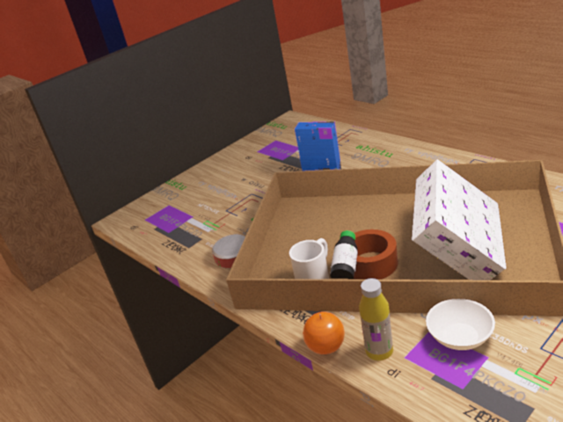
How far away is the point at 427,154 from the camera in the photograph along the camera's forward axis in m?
1.53

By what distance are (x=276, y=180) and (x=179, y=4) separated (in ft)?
10.55

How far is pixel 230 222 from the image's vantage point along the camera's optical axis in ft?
4.67

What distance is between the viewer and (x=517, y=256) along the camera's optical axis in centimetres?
113.4

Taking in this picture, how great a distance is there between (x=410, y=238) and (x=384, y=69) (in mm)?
2305

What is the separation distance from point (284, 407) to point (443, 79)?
242.2 centimetres

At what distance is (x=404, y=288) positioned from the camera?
40.72 inches

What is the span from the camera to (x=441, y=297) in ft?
3.37

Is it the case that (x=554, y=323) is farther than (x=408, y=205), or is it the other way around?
(x=408, y=205)

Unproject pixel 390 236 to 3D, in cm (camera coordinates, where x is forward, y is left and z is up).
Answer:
(117.8, -21.6, -5.2)

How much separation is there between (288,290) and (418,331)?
244 mm

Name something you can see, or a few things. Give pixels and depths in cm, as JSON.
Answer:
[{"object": "can", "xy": [227, 250], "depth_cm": 126.9}, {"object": "box", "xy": [457, 223], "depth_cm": 105.4}]

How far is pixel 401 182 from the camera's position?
137.1 centimetres

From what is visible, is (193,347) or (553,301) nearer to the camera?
(553,301)

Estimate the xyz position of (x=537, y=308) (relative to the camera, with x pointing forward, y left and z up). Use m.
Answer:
(0.994, -0.429, -0.163)

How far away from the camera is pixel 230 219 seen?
143.6cm

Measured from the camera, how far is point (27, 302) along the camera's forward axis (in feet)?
7.82

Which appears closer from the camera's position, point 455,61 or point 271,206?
point 271,206
